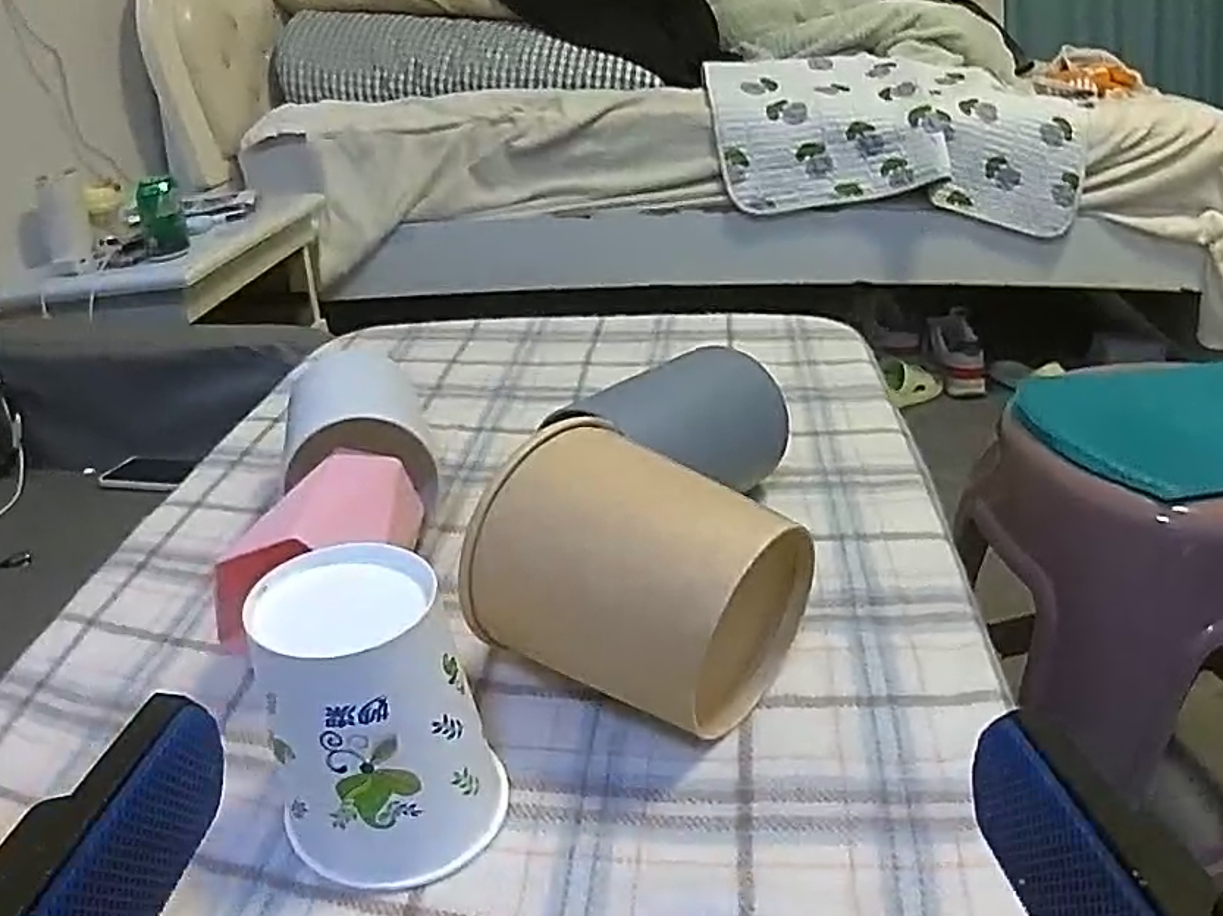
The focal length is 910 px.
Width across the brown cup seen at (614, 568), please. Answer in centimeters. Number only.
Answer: 7.5
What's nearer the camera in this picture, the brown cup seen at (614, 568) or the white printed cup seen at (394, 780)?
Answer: white printed cup
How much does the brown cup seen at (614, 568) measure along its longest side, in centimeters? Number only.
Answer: 11.8
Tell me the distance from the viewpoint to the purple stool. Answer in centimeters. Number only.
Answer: 47.7
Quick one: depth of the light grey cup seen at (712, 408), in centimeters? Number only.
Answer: 38.3
